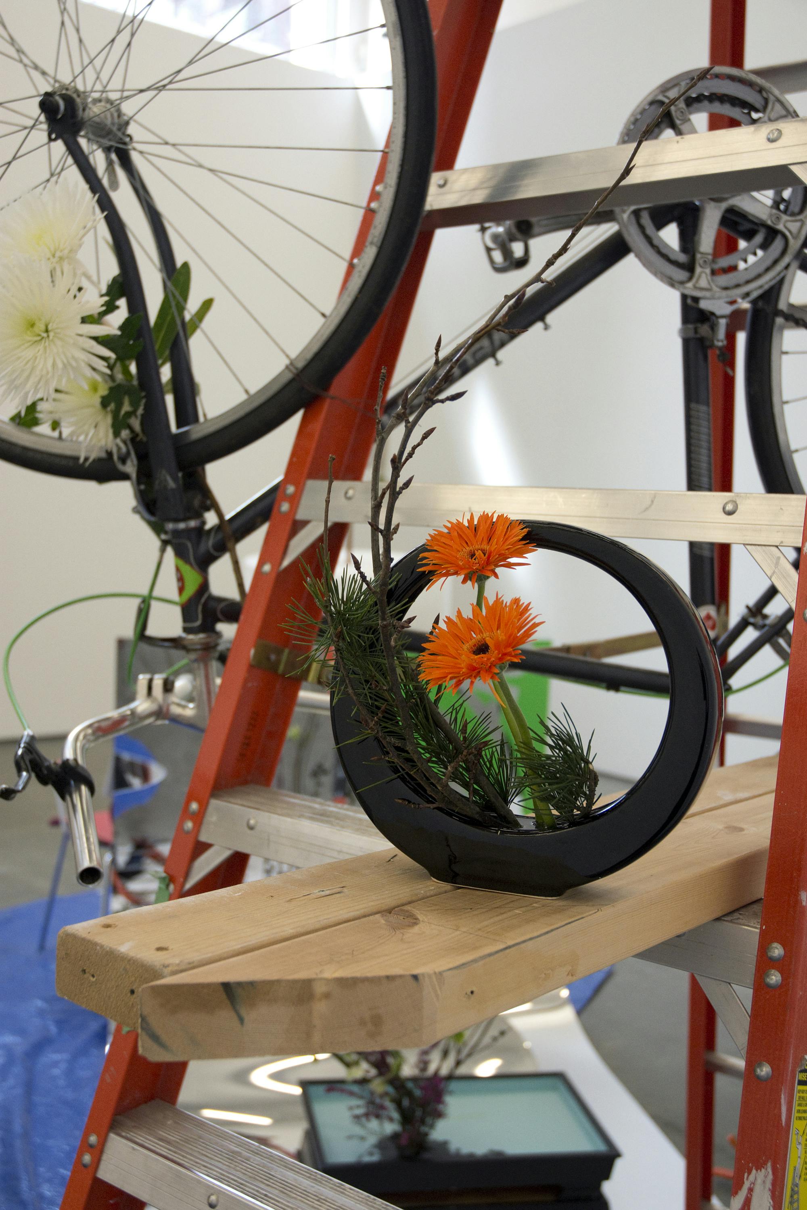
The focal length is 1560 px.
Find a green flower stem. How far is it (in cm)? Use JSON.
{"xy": [521, 743], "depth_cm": 109.6}
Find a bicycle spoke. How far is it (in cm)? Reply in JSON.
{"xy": [266, 57], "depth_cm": 146.9}
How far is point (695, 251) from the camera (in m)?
1.55
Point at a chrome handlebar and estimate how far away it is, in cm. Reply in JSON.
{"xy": [128, 718], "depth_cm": 159.5}
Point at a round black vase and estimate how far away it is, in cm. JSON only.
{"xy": [606, 823], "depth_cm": 105.9}
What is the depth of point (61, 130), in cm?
158.7
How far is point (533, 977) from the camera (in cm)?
100.1
